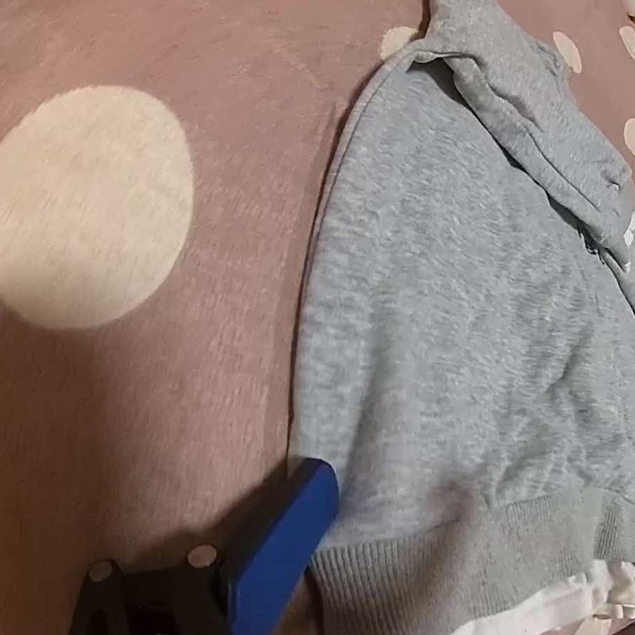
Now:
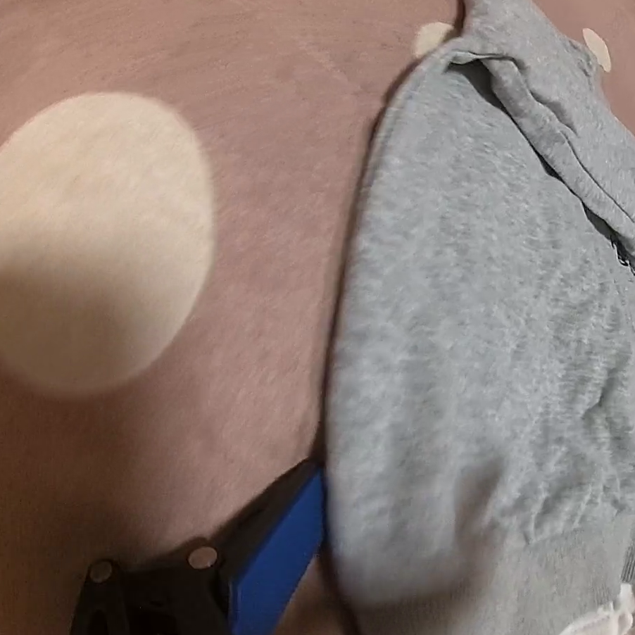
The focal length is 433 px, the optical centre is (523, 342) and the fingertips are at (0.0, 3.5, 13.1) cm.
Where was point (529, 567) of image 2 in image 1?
[490, 531]
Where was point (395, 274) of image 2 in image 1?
[361, 250]
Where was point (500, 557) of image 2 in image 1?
[458, 519]
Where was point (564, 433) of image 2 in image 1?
[528, 405]
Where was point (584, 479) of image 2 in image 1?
[547, 448]
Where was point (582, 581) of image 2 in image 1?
[549, 551]
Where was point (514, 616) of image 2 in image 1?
[474, 577]
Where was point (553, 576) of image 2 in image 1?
[517, 543]
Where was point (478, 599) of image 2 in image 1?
[433, 557]
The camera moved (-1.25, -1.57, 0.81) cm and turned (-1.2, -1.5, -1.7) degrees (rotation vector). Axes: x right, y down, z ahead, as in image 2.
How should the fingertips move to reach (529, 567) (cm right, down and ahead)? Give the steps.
Same point in image 1: (490, 531)
Lens distortion: too large to triangulate
Depth by eye ≈ 14.3 cm
Right of the camera ≈ 0.2 cm
Down from the camera ≈ 8.2 cm
Offset = (right, down, depth) - fingertips = (0.2, 8.2, 14.3) - (0.0, 3.5, 13.1) = (0.2, 4.7, 1.2) cm
If I closed now, would that point be between the fingertips? no
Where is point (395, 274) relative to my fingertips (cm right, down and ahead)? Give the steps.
Same point in image 1: (361, 250)
Lens distortion: too large to triangulate
Depth by eye ≈ 12.5 cm
Right of the camera ≈ -3.8 cm
Down from the camera ≈ -2.1 cm
Offset = (right, down, depth) - fingertips = (-3.8, -2.1, 12.5) - (0.0, 3.5, 13.1) = (-3.8, -5.6, -0.6) cm
If I closed now, would that point be between the fingertips? no
